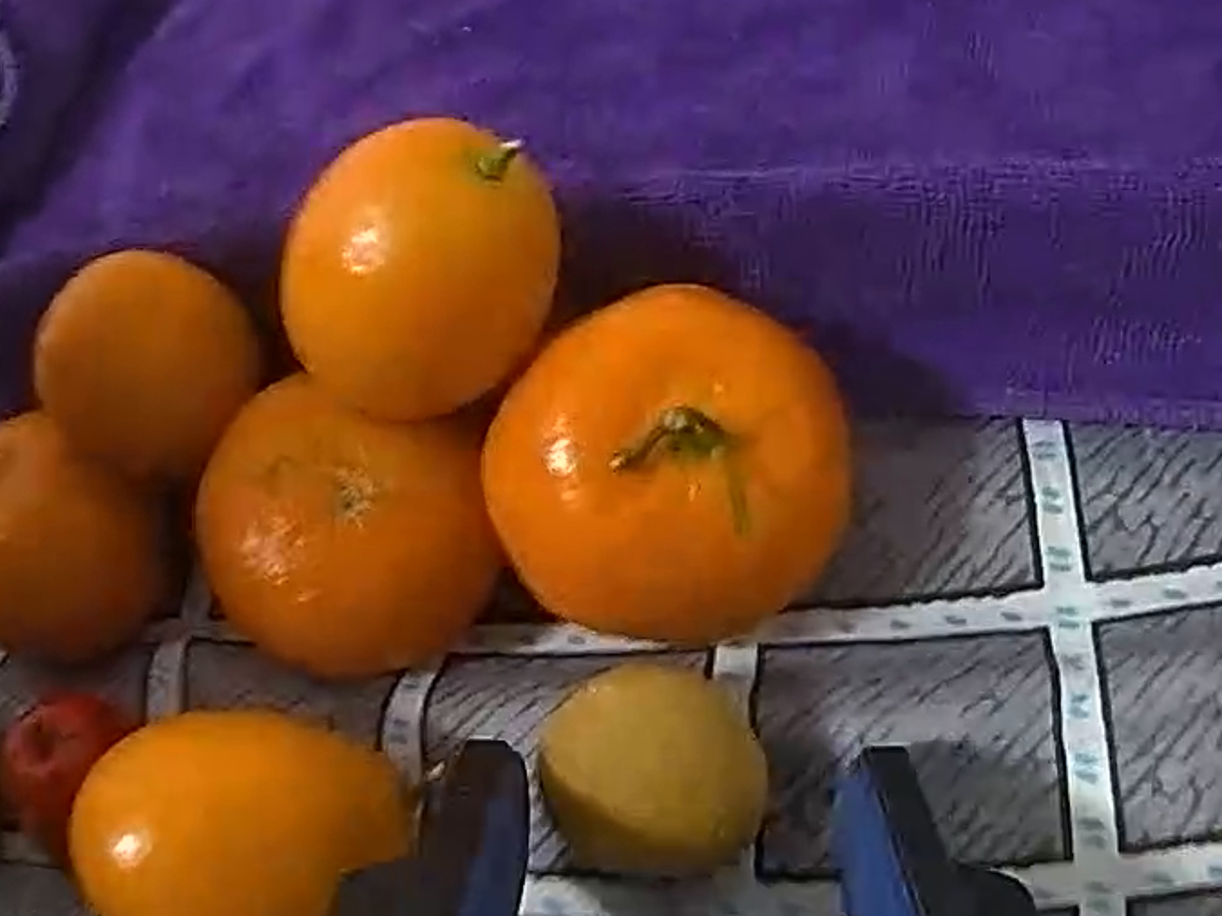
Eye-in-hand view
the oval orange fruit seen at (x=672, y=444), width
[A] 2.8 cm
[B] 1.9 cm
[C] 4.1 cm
C
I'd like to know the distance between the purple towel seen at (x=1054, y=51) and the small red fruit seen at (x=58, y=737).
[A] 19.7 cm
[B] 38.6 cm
A
